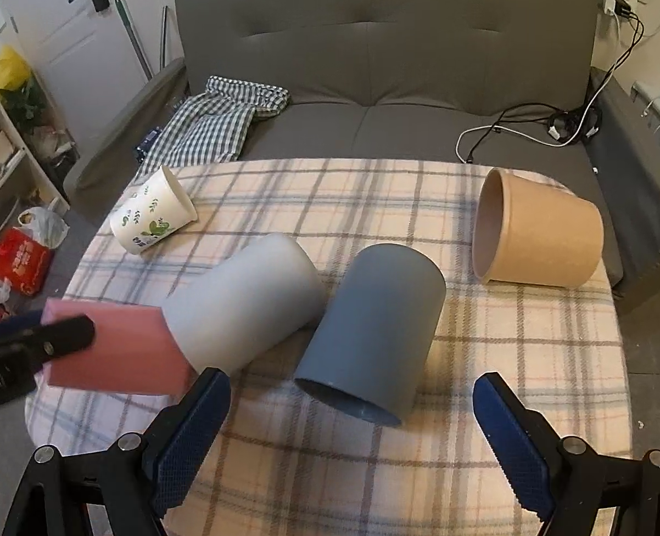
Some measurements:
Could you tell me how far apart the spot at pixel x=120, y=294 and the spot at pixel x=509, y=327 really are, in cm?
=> roughly 37.3 cm
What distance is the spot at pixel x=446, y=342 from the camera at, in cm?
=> roughly 23.6 cm
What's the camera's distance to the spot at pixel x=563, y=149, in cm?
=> roughly 63.8 cm
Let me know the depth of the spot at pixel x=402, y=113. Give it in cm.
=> roughly 78.0 cm
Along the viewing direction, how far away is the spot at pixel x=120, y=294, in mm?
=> roughly 312 mm
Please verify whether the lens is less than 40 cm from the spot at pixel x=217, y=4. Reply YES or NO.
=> NO
